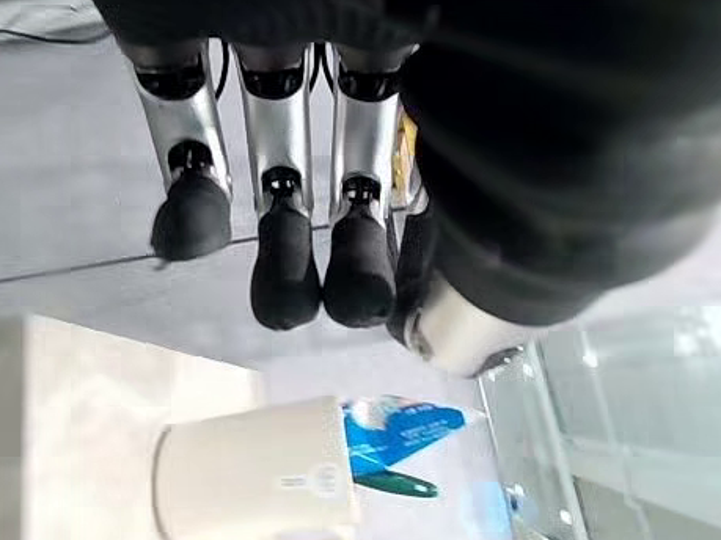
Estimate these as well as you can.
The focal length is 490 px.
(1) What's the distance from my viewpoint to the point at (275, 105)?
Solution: That's 134 mm.
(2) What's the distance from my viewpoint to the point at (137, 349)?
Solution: That's 299 mm.
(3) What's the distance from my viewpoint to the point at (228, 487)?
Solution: That's 304 mm.
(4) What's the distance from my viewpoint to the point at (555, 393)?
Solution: That's 695 mm.
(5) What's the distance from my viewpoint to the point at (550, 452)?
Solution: That's 681 mm.
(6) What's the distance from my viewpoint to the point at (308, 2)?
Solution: That's 68 mm.
